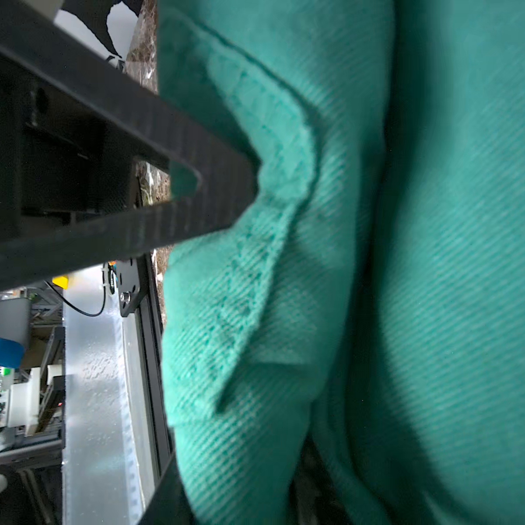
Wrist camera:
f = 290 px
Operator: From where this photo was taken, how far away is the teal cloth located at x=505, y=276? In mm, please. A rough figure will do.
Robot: 50 mm
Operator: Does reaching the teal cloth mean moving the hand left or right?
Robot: Right
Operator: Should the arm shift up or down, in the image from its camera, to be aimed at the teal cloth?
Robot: Up
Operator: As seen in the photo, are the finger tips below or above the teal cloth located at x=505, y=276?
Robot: Below
